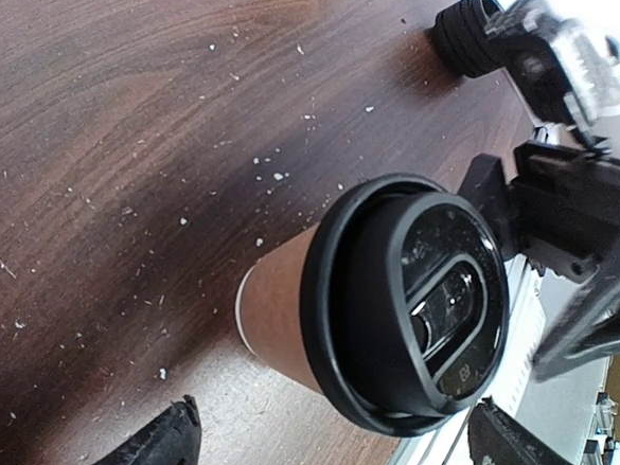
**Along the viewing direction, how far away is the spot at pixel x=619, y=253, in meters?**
About 0.091 meters.

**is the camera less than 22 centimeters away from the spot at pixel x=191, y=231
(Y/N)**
Y.

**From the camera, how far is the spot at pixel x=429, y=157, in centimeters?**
About 28.6 centimeters.

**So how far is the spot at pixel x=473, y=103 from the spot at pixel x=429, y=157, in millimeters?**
About 144 millimeters.

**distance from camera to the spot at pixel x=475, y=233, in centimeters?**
About 10.9 centimeters.

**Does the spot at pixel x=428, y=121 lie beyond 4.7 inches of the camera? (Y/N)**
Y.

